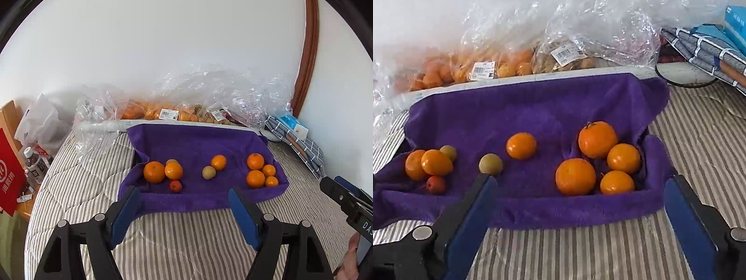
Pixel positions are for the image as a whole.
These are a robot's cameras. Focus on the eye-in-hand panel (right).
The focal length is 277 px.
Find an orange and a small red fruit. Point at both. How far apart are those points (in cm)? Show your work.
Orange: at (520, 145), depth ~ 31.7 cm
Small red fruit: at (435, 185), depth ~ 28.3 cm
Difference across the image ~ 11.1 cm
Depth difference = 31.7 - 28.3 = 3.4 cm
Total distance = sqrt(difference across the image**2 + depth difference**2) = sqrt(11.1**2 + 3.4**2) = 11.6 cm
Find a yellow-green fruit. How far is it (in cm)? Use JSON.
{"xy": [490, 164], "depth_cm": 29.7}
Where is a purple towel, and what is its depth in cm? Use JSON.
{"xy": [530, 110], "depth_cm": 39.1}
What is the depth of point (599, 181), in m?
0.28
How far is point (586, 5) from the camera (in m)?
0.46
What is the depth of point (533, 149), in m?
0.32
